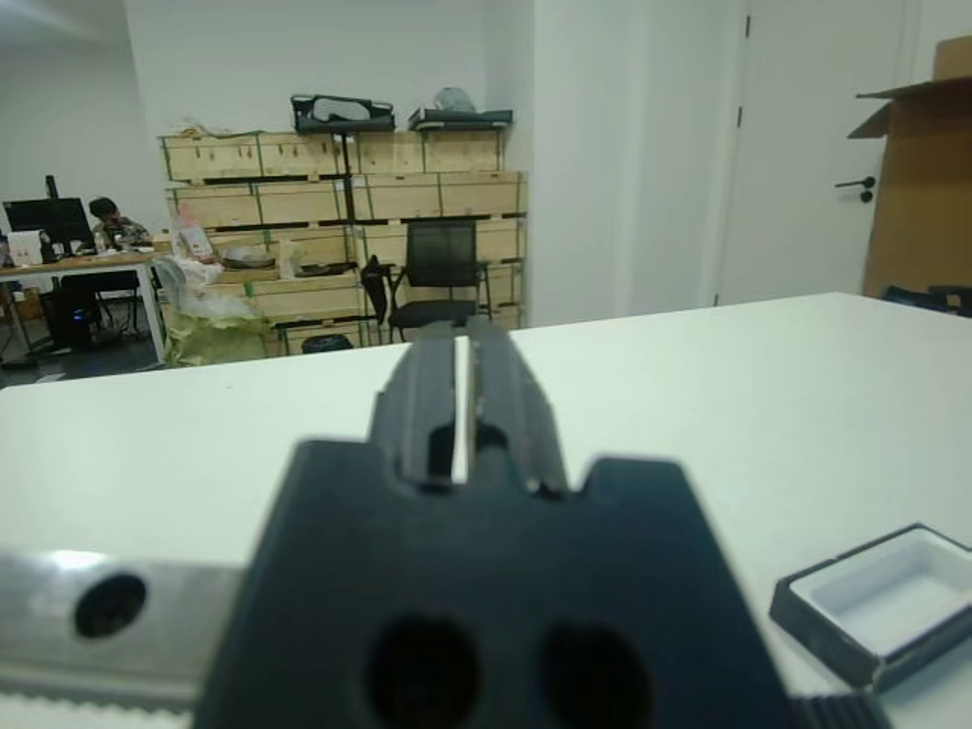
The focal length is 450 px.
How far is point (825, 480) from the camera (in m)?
0.303
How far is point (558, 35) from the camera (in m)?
2.537
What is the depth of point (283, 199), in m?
2.806
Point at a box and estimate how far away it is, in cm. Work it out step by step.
Location: (889, 600)
Edge pixels: (856, 548), (909, 673)
Size in the image = √((909 - 856)² + (673 - 548)²) = 136 px
Actual size ≈ 5.8 cm
Distance = focal length × actual size / size in the image = 450 × 5.8 / 136 = 19.2 cm
